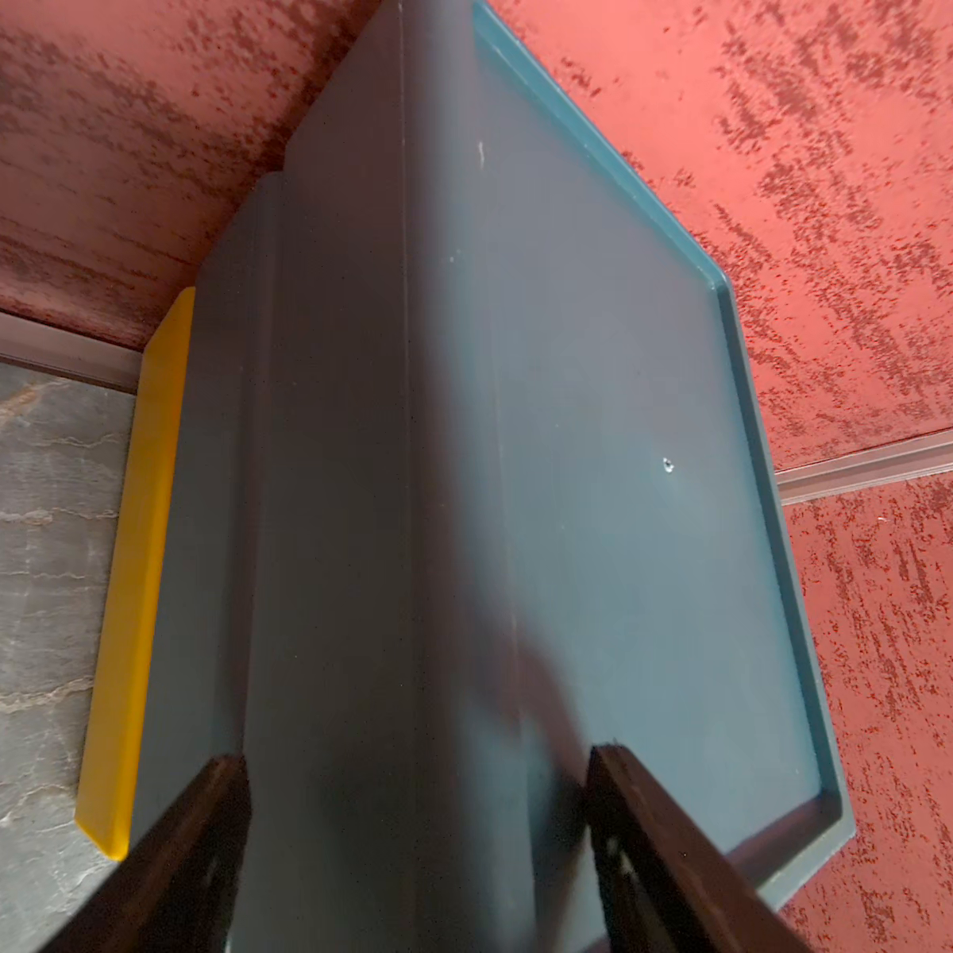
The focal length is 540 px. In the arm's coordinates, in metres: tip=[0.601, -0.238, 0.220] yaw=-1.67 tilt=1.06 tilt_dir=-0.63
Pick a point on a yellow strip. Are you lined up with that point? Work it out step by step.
Yellow strip: pixel (114, 732)
Going straight down, the gripper lands at: (419, 775)
Offset right in the picture ≈ -0.012 m
Offset up in the picture ≈ 0.003 m
Picture right, in the arm's axes = (cos(yaw), sin(yaw)) = (cos(-1.67), sin(-1.67)) = (-0.099, -0.995)
Picture up, in the arm's axes = (-sin(yaw), cos(yaw)) = (0.995, -0.099)
Move = offset right · picture right + offset up · picture up = -0.012 · (-0.099, -0.995) + 0.003 · (0.995, -0.099) = (0.004, 0.012) m
Target = tip + move = (0.601, -0.238) + (0.004, 0.012) = (0.605, -0.226) m
Length of the move = √(0.004² + 0.012²) = 0.013 m
Lined up (within 0.02 m)? 0.013 < 0.02, so yes
